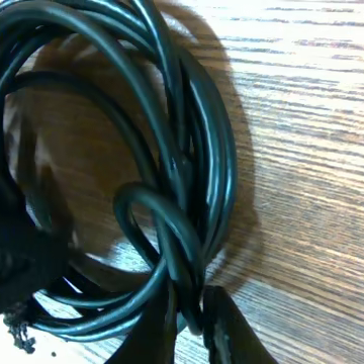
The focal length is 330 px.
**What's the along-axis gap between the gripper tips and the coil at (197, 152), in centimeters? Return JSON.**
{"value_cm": 2.2}

